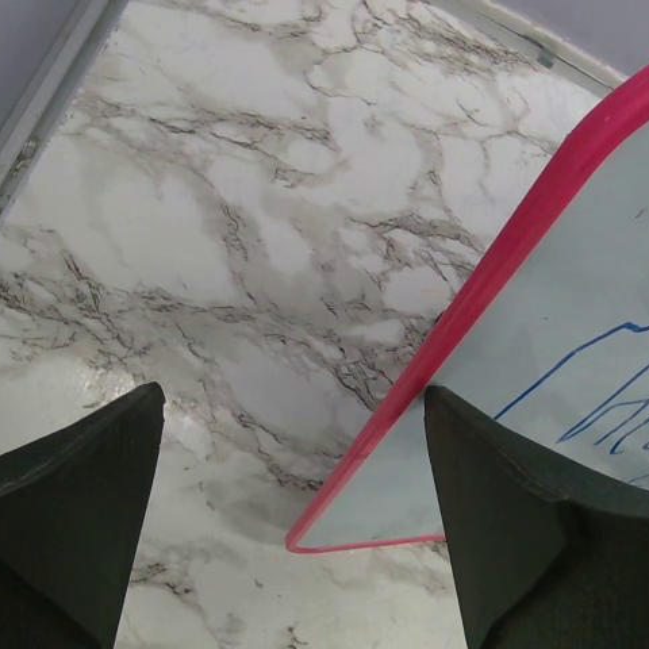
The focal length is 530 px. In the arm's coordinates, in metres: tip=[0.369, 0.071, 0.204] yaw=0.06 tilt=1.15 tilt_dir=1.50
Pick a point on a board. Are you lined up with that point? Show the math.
Board: pixel (592, 331)
Going straight down, the gripper lands at: (219, 437)
Error right in the image: about 0.069 m
Error up in the image: about 0.014 m
Image right, in the arm's axes = (cos(yaw), sin(yaw)) = (cos(0.06), sin(0.06)) = (0.998, 0.060)
Image up, in the arm's axes = (-sin(yaw), cos(yaw)) = (-0.060, 0.998)
Move = error right * image right + error up * image up = 0.069 * (0.998, 0.060) + 0.014 * (-0.060, 0.998) = (0.068, 0.018) m
Goal = tip + move = (0.369, 0.071) + (0.068, 0.018) = (0.437, 0.089) m
Length of the move = sqrt(0.068^2 + 0.018^2) = 0.070 m
Lined up (within 0.02 m)? 0.070 >= 0.02, so no
